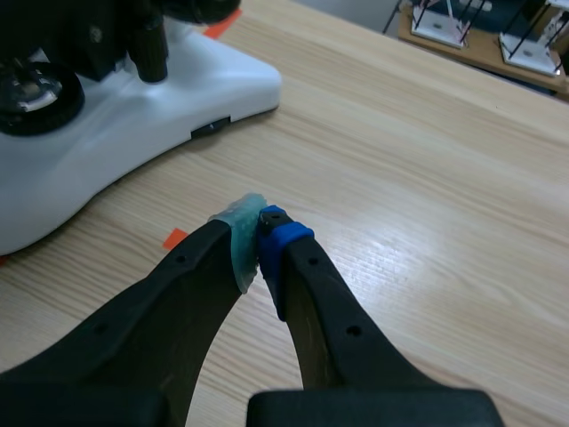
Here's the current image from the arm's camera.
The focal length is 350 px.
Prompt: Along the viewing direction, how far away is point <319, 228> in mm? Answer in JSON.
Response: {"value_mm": 314}

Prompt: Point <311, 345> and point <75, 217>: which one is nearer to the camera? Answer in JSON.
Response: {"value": "point <311, 345>"}

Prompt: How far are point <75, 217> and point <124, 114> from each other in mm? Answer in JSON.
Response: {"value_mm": 96}

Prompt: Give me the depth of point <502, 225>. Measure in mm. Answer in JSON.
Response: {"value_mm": 344}

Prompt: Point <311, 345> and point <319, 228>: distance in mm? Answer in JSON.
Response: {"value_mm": 239}

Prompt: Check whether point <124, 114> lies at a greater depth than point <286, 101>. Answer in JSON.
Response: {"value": false}

